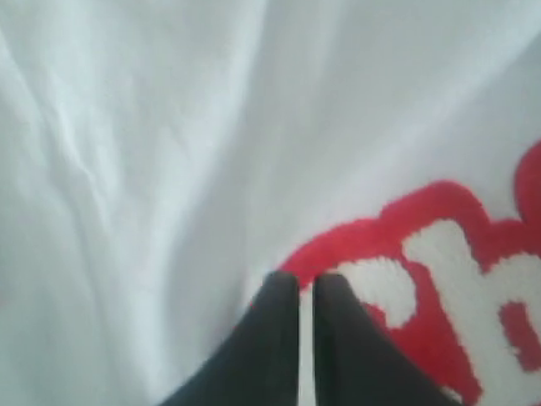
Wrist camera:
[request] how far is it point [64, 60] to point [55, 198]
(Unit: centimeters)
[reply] roughly 5 centimeters
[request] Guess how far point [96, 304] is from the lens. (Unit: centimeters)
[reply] roughly 20 centimeters
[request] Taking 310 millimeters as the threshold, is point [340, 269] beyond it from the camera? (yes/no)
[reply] no
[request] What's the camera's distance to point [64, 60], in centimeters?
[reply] roughly 22 centimeters
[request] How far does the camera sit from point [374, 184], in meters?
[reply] roughly 0.22 meters
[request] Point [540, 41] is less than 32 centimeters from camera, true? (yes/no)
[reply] yes
